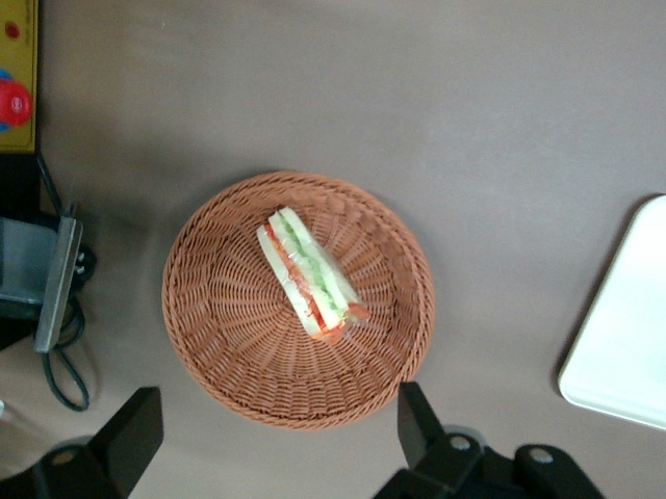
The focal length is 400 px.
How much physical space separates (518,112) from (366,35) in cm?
17.8

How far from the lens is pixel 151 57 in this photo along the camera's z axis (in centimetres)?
42.7

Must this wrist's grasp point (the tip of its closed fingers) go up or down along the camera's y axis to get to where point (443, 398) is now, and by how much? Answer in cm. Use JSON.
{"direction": "down", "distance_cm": 13.0}

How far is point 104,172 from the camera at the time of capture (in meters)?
0.460

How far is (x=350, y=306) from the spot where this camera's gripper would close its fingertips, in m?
0.192

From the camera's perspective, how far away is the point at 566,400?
0.502m

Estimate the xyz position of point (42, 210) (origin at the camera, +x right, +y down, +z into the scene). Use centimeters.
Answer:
(-34.5, -5.2, 47.1)

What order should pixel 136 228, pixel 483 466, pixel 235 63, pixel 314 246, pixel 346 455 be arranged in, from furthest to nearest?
1. pixel 346 455
2. pixel 136 228
3. pixel 235 63
4. pixel 314 246
5. pixel 483 466

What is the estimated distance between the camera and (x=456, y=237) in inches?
18.03

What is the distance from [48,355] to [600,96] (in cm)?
71.6

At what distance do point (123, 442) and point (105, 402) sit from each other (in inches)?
19.98

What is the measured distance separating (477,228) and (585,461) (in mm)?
347

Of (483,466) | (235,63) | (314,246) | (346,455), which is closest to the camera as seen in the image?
(483,466)

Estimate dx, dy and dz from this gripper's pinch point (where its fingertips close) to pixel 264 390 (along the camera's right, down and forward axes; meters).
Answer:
(-0.074, 0.112, 0.323)

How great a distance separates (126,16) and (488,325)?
527 millimetres

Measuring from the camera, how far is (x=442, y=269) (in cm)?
46.8

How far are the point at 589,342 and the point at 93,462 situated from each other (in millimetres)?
526

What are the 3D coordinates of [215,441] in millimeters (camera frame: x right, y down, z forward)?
(-162, 252, 542)

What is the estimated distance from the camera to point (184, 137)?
44.6cm

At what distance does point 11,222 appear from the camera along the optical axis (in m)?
0.410

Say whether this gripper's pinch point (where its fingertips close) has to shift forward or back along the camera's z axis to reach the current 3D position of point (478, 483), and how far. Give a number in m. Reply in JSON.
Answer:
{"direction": "back", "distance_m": 0.068}

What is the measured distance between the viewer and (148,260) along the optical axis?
1.585 ft

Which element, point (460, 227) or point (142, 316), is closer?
point (460, 227)

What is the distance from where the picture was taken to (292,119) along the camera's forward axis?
435 millimetres

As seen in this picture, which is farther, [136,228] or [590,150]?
[136,228]

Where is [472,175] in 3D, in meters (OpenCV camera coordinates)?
(0.150, -0.087, 0.440)

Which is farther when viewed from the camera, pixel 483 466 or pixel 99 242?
pixel 99 242
